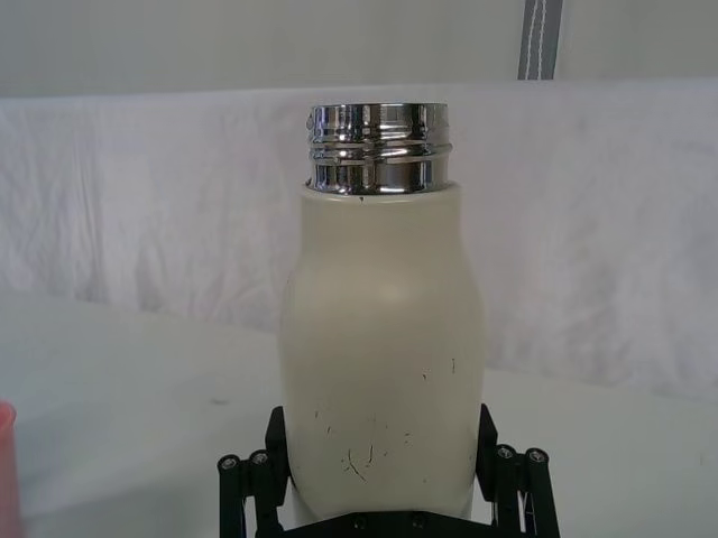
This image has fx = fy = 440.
Of the surface at (185, 448) and the surface at (591, 140), the one in front from the camera's view is the surface at (185, 448).
The estimated distance from the surface at (185, 448) to the surface at (108, 71) is 91.5 centimeters.
From the lens, the surface at (36, 516) is about 28.0 centimeters away.
